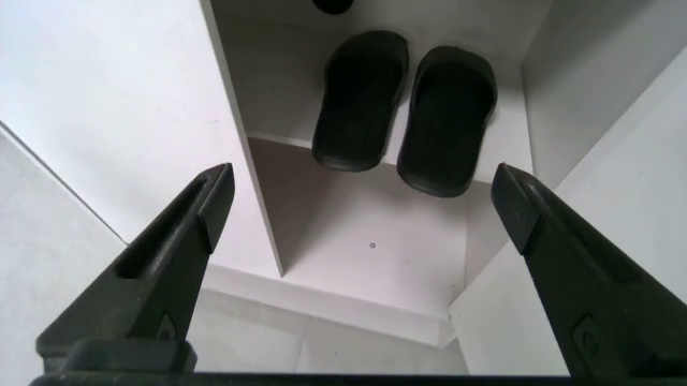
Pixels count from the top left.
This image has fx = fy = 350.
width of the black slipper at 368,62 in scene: 8.0 cm.
